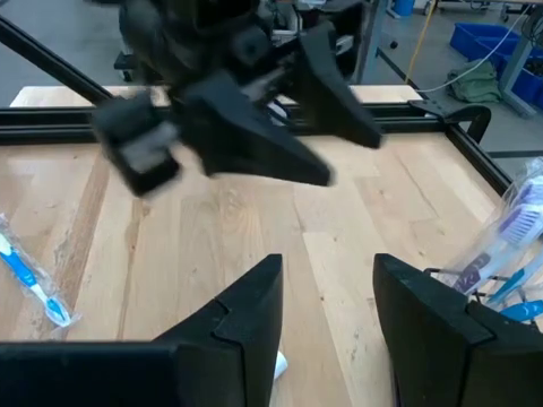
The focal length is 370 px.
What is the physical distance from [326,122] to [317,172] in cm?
5.4

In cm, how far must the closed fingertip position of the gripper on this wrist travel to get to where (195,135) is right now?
11.3

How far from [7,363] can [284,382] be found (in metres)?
0.303

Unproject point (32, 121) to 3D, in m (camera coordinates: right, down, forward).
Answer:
(-0.350, -0.121, 0.553)

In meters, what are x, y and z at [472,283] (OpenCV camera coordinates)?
(0.147, 0.058, 0.256)

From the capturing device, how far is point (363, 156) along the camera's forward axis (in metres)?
0.558

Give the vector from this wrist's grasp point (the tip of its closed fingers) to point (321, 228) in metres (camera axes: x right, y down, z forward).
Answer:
(0.045, 0.012, 0.331)

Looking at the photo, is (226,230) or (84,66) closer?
(226,230)

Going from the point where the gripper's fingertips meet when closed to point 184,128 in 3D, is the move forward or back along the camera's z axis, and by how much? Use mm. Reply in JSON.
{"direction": "forward", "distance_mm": 79}

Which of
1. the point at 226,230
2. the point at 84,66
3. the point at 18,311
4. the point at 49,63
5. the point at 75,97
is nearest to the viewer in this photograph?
the point at 18,311

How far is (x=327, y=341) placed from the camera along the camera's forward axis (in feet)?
1.092

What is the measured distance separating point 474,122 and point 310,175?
1.914ft

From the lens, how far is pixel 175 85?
191 mm

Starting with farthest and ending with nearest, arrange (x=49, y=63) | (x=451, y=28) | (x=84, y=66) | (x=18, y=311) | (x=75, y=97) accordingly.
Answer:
(x=451, y=28)
(x=84, y=66)
(x=75, y=97)
(x=49, y=63)
(x=18, y=311)

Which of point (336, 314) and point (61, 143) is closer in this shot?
point (336, 314)

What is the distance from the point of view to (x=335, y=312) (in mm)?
356

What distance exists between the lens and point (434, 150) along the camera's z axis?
1.902 feet

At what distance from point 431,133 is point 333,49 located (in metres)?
0.477

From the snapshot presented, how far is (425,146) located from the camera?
0.590m

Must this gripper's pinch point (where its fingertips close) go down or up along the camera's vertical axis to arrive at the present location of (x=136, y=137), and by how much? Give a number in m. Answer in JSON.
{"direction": "up", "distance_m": 0.052}

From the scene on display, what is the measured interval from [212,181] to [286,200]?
105 mm

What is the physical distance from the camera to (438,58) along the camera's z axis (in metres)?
3.132

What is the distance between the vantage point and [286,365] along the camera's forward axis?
308 mm

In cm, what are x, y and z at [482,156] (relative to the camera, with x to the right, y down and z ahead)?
(33.1, -7.4, 55.0)

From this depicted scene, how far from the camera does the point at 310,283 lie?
1.246ft

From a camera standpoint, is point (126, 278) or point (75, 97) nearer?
point (126, 278)

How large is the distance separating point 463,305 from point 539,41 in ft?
10.632
